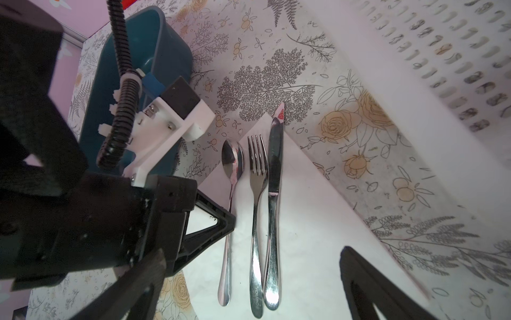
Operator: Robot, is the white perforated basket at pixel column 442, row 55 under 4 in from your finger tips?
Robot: no
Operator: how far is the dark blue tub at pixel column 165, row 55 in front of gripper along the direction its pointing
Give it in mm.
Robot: 187 mm
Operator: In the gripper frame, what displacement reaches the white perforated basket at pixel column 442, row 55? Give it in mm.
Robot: right by 148 mm, up by 90 mm, forward by 92 mm
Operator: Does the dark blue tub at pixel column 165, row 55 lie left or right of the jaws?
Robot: left
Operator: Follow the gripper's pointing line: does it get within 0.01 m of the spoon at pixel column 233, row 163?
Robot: no
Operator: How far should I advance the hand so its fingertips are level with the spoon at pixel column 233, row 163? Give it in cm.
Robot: 12.2 cm
